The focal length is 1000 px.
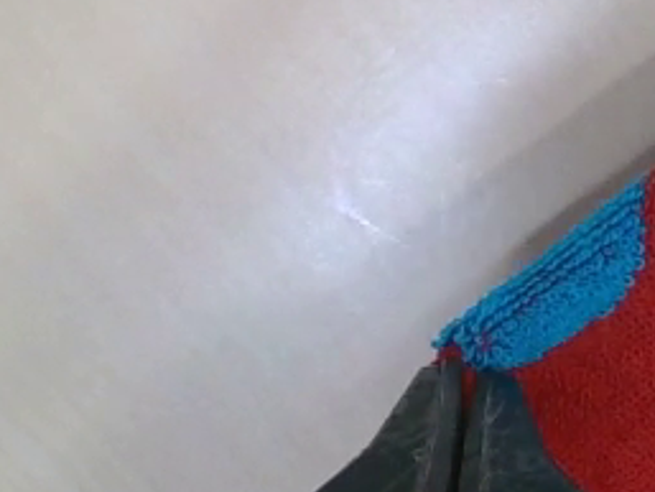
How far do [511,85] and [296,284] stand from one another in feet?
0.177

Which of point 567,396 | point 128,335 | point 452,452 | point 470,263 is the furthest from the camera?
point 128,335

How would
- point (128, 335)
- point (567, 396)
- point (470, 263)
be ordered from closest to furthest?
point (567, 396) → point (470, 263) → point (128, 335)

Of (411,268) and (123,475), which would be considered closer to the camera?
(411,268)

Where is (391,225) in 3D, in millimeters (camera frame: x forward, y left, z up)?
(182, -12, 4)

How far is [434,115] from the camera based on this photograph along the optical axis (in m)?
0.176

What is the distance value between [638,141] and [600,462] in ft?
0.181

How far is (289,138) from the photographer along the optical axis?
18.4cm

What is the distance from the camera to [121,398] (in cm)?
20.4

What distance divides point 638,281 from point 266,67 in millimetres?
76

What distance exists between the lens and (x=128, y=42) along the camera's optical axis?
0.188 metres

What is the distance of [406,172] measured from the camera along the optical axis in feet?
0.587

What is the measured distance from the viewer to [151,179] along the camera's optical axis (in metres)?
0.193

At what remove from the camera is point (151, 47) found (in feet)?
0.614

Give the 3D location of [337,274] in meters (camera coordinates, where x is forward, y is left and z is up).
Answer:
(0.187, -0.002, -0.005)

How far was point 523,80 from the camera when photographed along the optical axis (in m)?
0.170

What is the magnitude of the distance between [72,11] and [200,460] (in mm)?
87

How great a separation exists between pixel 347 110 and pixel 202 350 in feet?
0.179

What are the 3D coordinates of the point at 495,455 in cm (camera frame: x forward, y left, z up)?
(10.2, -1.8, -2.2)

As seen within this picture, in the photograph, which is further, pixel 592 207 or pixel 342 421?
pixel 342 421

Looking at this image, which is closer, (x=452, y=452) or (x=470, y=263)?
(x=452, y=452)

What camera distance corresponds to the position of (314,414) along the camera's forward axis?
0.636 ft

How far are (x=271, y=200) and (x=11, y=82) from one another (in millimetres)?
52
